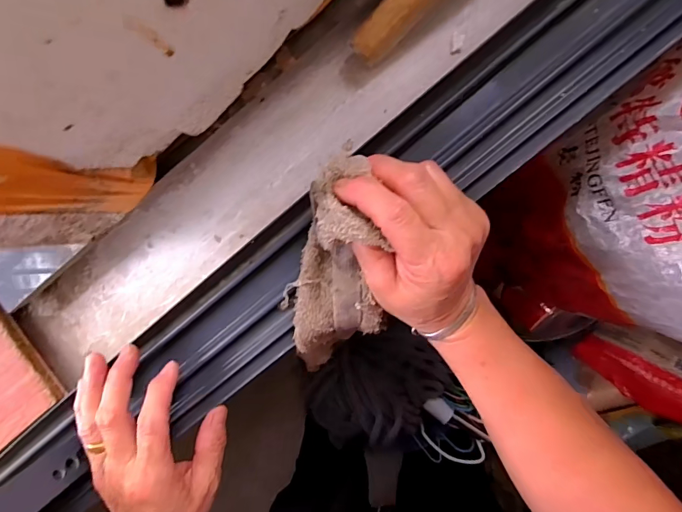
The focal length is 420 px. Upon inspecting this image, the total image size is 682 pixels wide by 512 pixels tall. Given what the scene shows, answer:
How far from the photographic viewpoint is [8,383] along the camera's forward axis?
1.084ft

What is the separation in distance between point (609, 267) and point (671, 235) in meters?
0.055

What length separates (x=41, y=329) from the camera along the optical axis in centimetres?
36.5

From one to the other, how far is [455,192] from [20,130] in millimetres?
218

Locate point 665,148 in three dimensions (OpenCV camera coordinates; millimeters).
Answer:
(243, -81, 317)

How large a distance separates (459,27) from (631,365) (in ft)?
2.105

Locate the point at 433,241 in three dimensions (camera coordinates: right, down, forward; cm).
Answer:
(5.1, -0.8, 23.2)

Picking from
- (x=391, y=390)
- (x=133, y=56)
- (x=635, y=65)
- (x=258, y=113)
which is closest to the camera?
(x=133, y=56)

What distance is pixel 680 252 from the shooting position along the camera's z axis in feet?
1.050

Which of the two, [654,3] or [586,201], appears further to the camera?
[586,201]

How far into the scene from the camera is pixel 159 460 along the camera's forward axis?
0.281 metres

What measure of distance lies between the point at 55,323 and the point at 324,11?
1.087 feet

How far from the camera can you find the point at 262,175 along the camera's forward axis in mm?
335

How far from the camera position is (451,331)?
285 millimetres

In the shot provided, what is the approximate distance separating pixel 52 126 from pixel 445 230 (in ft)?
0.653

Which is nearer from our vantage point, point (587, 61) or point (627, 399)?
point (587, 61)

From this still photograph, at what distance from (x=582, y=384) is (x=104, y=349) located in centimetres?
78.2

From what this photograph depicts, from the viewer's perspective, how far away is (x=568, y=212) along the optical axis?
1.307ft

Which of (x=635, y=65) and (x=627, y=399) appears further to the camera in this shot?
(x=627, y=399)

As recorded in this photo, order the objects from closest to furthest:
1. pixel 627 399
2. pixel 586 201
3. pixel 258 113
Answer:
pixel 258 113, pixel 586 201, pixel 627 399

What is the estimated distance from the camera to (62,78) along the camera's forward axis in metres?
0.173

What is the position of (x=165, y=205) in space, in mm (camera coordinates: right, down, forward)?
(-144, -42, 348)

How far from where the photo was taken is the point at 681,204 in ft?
1.068
